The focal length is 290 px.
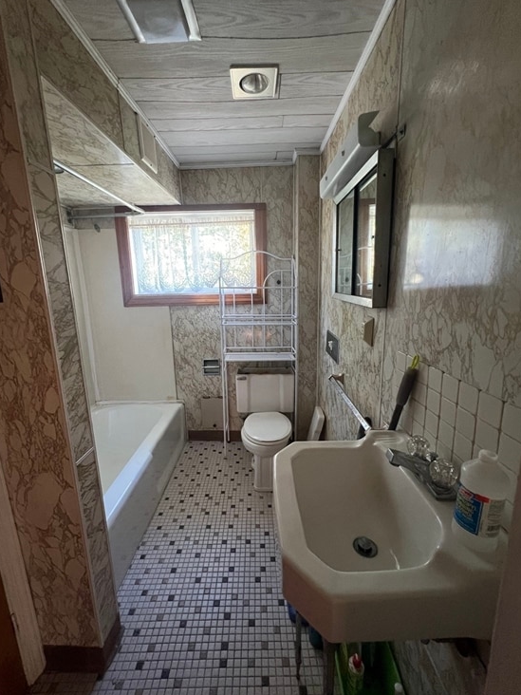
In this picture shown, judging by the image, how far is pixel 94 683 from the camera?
1.15m

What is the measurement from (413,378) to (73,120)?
1.54 m

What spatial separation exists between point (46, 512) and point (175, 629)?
0.84m

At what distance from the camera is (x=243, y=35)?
106 cm

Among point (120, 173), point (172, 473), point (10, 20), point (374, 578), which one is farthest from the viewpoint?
point (172, 473)

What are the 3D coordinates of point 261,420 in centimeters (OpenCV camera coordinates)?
(1, 58, 234)

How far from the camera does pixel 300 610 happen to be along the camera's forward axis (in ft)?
1.92

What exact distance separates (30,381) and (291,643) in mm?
1506

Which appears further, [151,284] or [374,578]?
[151,284]

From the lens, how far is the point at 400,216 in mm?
947

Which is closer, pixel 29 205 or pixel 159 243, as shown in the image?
pixel 29 205

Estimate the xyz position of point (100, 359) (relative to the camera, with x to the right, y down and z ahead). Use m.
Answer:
(-1.51, 0.11, 2.72)

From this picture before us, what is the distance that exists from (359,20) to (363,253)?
80cm

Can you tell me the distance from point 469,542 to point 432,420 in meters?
0.31

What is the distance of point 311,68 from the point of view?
1231 millimetres

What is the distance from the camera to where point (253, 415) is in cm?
241

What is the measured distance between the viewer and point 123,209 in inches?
96.1

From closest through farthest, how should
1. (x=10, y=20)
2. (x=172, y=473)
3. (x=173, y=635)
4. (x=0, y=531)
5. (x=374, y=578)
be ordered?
(x=374, y=578)
(x=10, y=20)
(x=0, y=531)
(x=173, y=635)
(x=172, y=473)

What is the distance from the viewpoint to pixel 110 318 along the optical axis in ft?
8.66

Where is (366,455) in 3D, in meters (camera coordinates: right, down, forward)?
(0.35, 0.35, 0.96)

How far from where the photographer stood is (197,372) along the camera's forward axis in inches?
106

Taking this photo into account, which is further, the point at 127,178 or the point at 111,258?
the point at 111,258

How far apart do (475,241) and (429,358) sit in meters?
0.33
